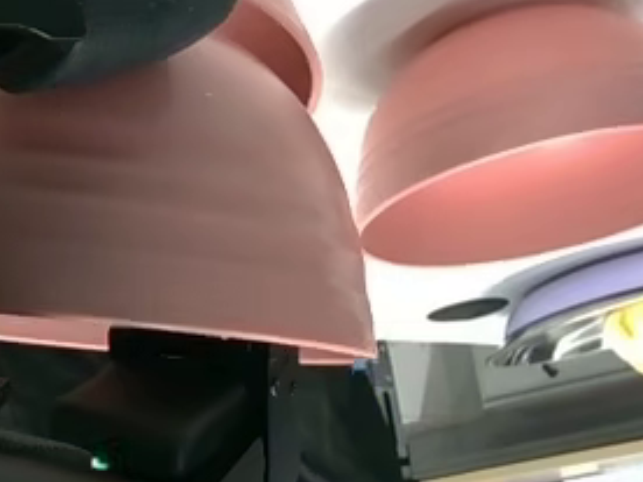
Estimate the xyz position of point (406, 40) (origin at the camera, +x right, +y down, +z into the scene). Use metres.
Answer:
(0.025, -0.062, 0.294)

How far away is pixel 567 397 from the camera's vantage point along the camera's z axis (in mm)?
1756

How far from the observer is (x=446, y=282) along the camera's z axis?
1.903ft

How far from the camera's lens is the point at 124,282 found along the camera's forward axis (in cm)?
11.2

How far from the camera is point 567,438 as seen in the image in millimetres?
1754

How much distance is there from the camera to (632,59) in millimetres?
256

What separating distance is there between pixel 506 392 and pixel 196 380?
1.746 m

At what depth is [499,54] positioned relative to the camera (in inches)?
10.37

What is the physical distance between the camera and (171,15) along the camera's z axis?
0.354 ft

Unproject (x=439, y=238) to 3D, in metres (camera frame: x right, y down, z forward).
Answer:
(0.040, -0.001, 0.335)

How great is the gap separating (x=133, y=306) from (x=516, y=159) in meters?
0.252

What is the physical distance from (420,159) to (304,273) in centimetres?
13.4

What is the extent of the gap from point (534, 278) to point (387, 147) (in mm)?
342

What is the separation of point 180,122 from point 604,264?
18.69 inches

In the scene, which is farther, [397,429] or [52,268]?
[397,429]

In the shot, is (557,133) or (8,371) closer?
(557,133)

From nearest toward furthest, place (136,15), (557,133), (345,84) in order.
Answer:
(136,15), (557,133), (345,84)

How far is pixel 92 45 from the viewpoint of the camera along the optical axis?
0.097 metres

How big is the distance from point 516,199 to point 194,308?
0.243m

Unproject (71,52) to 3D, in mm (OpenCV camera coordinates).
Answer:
(-26, -20, 94)

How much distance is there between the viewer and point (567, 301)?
561 mm

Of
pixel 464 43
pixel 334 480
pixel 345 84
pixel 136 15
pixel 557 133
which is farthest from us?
pixel 334 480

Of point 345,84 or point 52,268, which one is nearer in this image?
point 52,268
